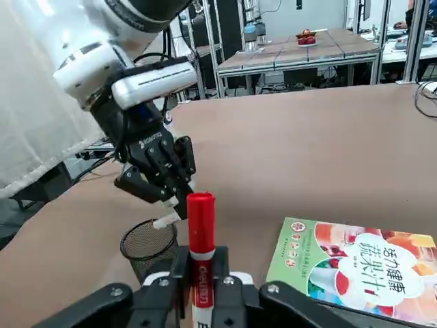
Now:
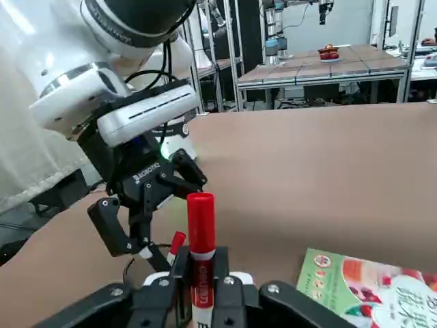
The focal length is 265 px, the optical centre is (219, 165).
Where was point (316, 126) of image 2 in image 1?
[294, 108]
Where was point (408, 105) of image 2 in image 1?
[380, 86]
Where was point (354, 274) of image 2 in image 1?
[325, 235]
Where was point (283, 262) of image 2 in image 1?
[264, 230]
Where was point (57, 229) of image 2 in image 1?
[49, 217]
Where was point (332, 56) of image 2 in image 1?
[310, 41]
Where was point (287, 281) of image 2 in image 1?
[267, 246]
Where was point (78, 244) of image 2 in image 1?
[71, 228]
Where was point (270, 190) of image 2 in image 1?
[251, 169]
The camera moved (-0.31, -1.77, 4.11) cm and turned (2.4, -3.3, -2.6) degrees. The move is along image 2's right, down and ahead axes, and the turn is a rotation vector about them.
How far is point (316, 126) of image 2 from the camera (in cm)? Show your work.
Match in image 1: (294, 108)
Lens distortion: small
Without the rotation = (294, 108) rotated by (-2.4, 3.3, 2.6) degrees = (312, 122)
Shift in x = 312 - 316 = -4 px, too small to triangulate
Depth by eye ≈ 109.5 cm
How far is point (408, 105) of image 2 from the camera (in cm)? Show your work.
Match in image 1: (380, 86)
Lens distortion: small
Without the rotation = (380, 86) rotated by (-2.4, 3.3, 2.6) degrees = (403, 103)
Shift in x = 403 - 408 = -5 px, too small to triangulate
Depth by eye ≈ 117.7 cm
